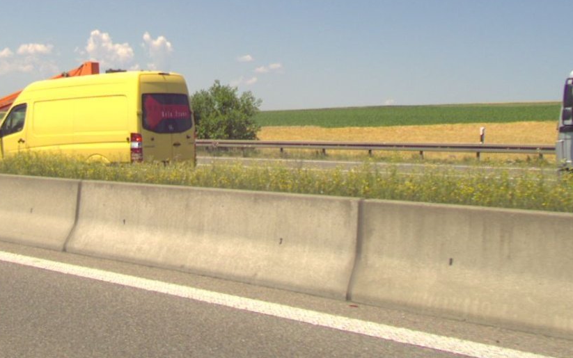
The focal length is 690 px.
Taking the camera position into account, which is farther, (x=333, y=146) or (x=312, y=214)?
(x=333, y=146)

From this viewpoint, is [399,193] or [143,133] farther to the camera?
[143,133]

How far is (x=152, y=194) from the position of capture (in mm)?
7208

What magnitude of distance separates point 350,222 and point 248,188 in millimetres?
1640

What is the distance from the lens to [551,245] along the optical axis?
529cm

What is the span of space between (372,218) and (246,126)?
8513 millimetres

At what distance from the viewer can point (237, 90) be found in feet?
46.2

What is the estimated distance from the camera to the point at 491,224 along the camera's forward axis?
18.1 feet

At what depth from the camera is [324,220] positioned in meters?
6.21

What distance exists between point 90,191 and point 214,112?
5.79m

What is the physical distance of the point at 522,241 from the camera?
5420 millimetres

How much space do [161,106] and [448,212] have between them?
829 cm

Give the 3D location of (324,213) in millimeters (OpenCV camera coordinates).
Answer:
(296, 278, 6137)

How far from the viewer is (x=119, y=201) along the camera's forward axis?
7455 mm

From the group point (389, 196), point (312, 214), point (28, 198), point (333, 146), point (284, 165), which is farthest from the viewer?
point (333, 146)

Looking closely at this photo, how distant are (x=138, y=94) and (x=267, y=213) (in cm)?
756

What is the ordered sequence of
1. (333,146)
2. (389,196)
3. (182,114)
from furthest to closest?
(333,146)
(182,114)
(389,196)

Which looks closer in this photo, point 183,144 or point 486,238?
point 486,238

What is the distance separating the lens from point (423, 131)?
7799cm

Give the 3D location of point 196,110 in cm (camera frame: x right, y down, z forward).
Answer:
(-166, -122, 1279)

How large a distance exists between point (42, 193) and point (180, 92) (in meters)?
5.01

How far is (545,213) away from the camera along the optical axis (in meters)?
5.37

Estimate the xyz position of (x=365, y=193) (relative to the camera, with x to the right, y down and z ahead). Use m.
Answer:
(0.72, 0.13, 6.92)
